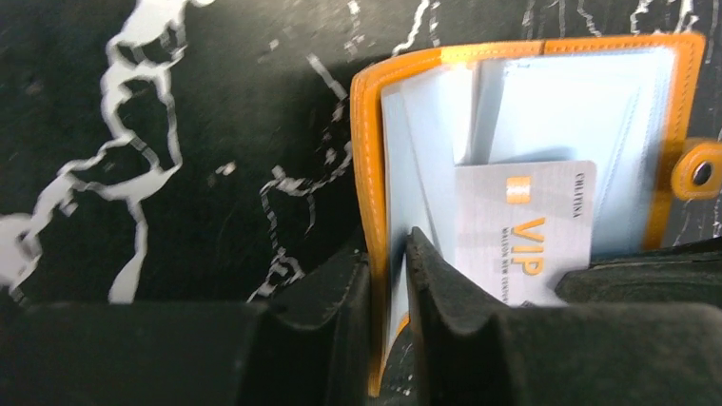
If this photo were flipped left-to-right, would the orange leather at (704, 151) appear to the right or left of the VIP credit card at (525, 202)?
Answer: left
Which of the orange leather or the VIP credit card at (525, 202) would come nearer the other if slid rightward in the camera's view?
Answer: the VIP credit card
